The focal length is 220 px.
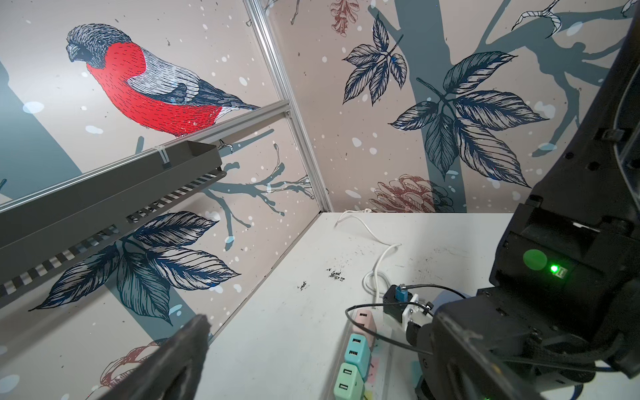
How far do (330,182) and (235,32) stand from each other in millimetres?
557

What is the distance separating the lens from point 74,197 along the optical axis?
14.78 inches

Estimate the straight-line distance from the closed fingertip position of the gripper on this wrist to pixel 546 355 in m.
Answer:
0.173

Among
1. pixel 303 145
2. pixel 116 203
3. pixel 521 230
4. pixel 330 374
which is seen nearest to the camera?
pixel 521 230

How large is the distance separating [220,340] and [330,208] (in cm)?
58.8

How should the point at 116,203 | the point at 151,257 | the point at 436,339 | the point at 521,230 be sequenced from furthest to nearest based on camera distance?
1. the point at 151,257
2. the point at 116,203
3. the point at 521,230
4. the point at 436,339

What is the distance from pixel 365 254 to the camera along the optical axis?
2.037 ft

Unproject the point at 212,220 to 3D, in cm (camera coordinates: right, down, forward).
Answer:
(-28.9, 6.6, 61.4)

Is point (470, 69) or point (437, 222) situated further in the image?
point (437, 222)

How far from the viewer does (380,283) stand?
20.36 inches

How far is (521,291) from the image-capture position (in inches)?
7.62

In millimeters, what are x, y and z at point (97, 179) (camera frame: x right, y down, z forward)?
(-390, -25, 396)

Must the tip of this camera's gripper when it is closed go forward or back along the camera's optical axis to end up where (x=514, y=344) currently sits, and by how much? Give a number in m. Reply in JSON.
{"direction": "forward", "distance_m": 0.063}

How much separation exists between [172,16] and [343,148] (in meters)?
0.566

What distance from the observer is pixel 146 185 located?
1.171 feet

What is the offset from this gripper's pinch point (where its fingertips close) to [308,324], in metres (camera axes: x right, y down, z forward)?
(-0.021, 0.214, 0.398)

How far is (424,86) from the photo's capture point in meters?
0.563

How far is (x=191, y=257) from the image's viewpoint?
56.5 cm

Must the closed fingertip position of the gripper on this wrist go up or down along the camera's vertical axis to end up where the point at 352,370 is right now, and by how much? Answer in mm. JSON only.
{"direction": "down", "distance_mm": 178}

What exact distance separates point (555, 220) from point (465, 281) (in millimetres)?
329

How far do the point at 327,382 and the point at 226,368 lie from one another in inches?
9.02

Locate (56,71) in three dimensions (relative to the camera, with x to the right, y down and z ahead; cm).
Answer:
(-47.1, -20.8, 40.3)

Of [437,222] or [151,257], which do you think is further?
[437,222]

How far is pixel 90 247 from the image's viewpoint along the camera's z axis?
0.319 metres

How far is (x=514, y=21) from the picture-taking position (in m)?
0.435

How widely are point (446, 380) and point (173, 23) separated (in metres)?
0.768
